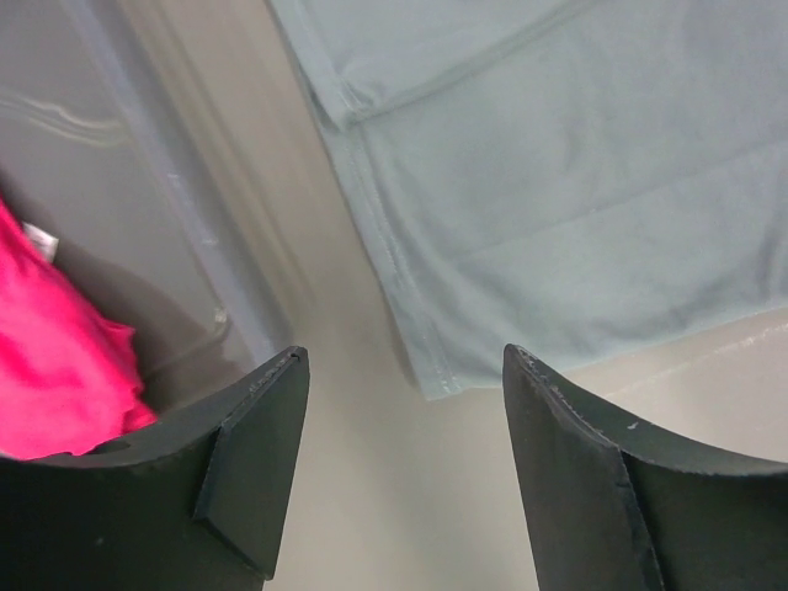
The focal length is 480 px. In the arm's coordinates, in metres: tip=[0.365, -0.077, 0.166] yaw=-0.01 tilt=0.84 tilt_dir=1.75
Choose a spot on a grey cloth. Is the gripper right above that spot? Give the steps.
Grey cloth: pixel (564, 187)
Where the gripper would land: (455, 315)
Error right in the picture ≈ 0.061 m
Error up in the picture ≈ 0.074 m
Picture right, in the arm's axes = (cos(yaw), sin(yaw)) = (cos(-0.01), sin(-0.01)) = (1.000, -0.010)
Picture up, in the arm's axes = (-sin(yaw), cos(yaw)) = (0.010, 1.000)
Move = error right * picture right + error up * picture up = 0.061 * (1.000, -0.010) + 0.074 * (0.010, 1.000) = (0.062, 0.073) m
Target = tip + move = (0.365, -0.077) + (0.062, 0.073) = (0.427, -0.004) m
Length of the move = sqrt(0.062^2 + 0.073^2) = 0.096 m
Lined up (within 0.02 m)? 0.096 >= 0.02, so no
